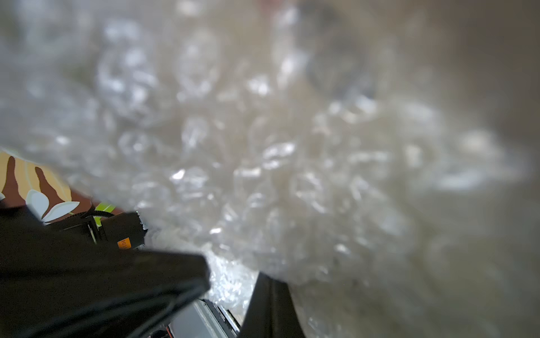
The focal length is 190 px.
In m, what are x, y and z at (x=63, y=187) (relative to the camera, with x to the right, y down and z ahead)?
(-0.524, 0.046, 0.484)

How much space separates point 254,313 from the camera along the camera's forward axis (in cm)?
6.5

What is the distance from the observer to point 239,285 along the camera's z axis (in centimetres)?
10.5

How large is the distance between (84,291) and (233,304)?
78 mm

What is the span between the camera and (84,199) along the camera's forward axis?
523 mm

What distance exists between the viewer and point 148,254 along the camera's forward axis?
2.78 inches

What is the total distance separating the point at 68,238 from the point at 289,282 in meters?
0.08

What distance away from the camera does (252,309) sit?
67mm

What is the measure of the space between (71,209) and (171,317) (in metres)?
0.66

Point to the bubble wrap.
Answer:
(292,164)

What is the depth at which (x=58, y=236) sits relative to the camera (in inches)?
2.53

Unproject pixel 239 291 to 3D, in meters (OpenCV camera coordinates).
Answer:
(-0.016, 0.064, 0.106)

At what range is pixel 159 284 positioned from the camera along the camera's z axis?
0.06 m

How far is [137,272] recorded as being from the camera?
0.06 metres
